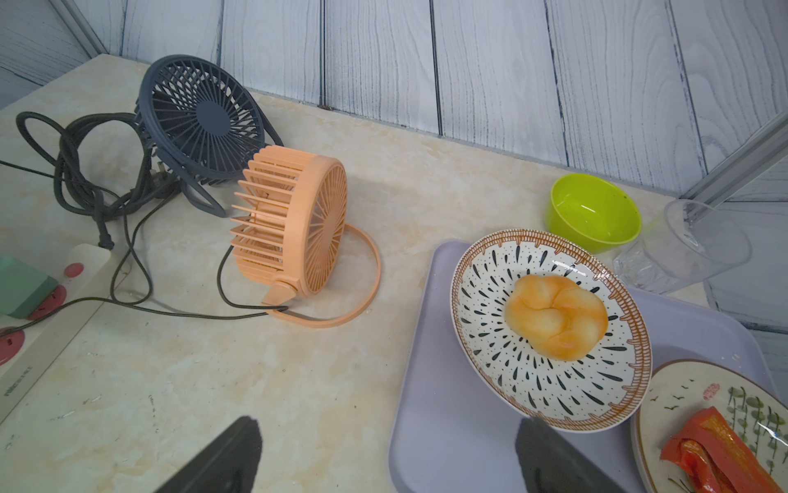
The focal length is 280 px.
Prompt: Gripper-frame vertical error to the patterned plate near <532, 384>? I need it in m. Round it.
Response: It's 0.13 meters down in the gripper's frame.

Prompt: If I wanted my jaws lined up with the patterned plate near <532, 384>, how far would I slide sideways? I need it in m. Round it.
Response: That's 0.14 meters right.

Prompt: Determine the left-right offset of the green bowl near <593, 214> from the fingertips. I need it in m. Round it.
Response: Best guess: 0.29 meters right.

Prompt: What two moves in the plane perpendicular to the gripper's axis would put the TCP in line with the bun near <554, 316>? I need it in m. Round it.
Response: The in-plane displacement from the gripper axis to the bun near <554, 316> amounts to 0.16 meters right and 0.08 meters down.

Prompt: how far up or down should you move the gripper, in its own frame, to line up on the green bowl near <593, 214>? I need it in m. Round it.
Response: For the arm to point straight at the green bowl near <593, 214>, its up/down shift in gripper coordinates is 0.03 meters down.

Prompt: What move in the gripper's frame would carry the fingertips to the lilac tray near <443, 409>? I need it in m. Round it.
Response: The gripper should go 0.05 meters right, 0.15 meters down and 0.12 meters forward.

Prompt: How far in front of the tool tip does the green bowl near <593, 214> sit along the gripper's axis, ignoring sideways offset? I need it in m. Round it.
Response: 0.32 meters more.

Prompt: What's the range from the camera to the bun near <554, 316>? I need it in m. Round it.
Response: 0.27 meters.

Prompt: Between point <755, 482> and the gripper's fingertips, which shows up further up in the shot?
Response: In the shot, the gripper's fingertips appear further up.

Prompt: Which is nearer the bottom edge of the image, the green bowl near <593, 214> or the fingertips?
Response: The fingertips are nearer the bottom of the image than the green bowl near <593, 214>.

